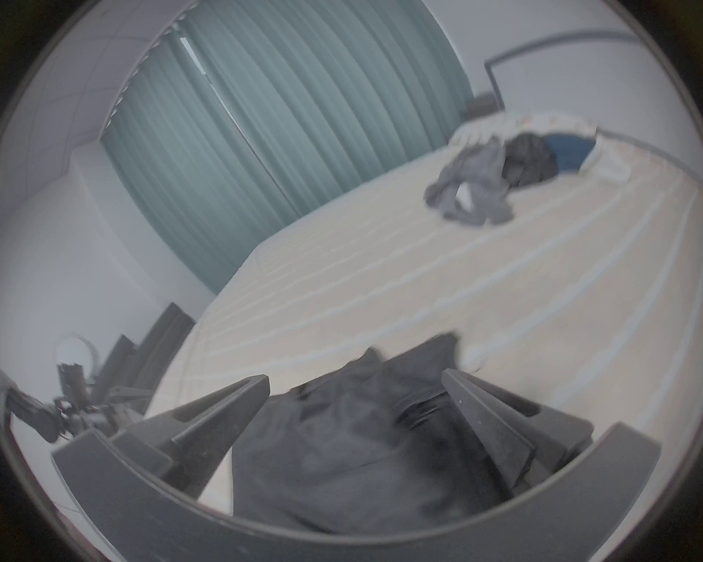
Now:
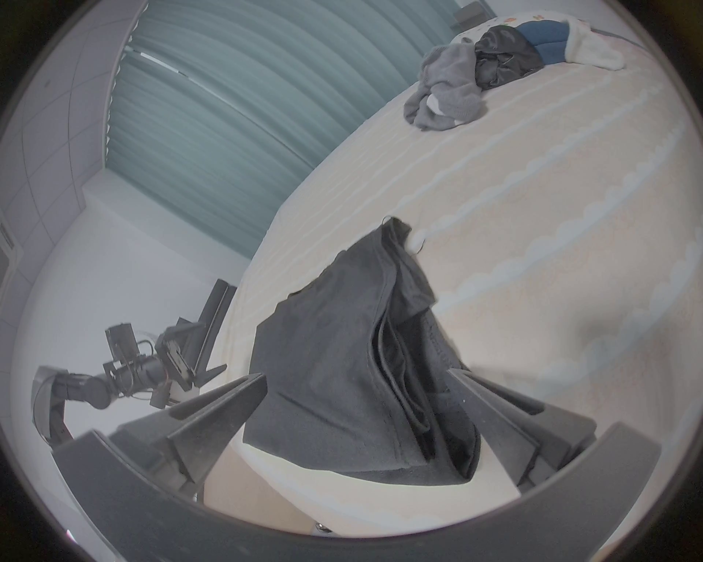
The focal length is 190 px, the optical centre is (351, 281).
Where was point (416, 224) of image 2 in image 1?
[467, 335]
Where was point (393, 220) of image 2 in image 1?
[448, 330]
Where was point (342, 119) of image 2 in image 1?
[338, 174]
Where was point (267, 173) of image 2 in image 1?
[251, 208]
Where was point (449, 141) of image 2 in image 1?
[482, 241]
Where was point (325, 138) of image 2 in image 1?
[317, 189]
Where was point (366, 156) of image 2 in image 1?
[375, 226]
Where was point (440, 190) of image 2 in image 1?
[486, 300]
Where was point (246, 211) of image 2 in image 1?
[219, 239]
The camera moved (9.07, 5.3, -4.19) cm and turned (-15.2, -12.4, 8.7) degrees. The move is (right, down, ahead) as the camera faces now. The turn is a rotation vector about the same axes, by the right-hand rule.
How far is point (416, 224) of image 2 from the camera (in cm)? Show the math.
Same point in image 1: (467, 335)
Lens distortion: too large to triangulate
Depth ≈ 19.6 cm
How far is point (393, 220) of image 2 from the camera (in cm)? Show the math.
Same point in image 1: (448, 330)
Lens distortion: too large to triangulate
Depth ≈ 19.6 cm
